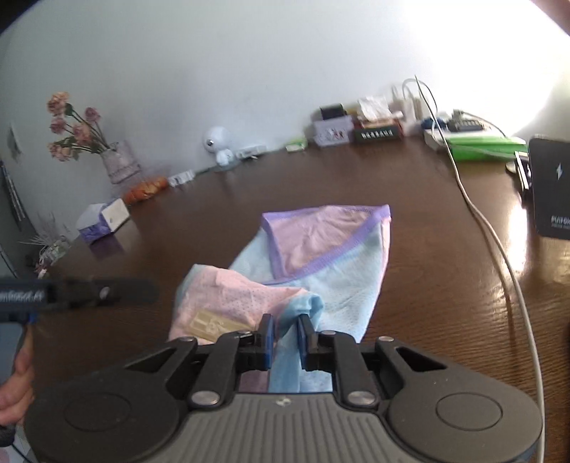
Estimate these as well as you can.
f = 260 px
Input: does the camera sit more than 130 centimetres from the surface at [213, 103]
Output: no
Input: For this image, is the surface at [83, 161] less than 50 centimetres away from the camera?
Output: no
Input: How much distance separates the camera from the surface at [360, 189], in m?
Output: about 0.355 metres
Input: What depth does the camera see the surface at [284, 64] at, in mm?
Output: about 574 millimetres
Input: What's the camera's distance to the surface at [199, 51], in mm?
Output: about 596 millimetres
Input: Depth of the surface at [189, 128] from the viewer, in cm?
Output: about 78.4 centimetres
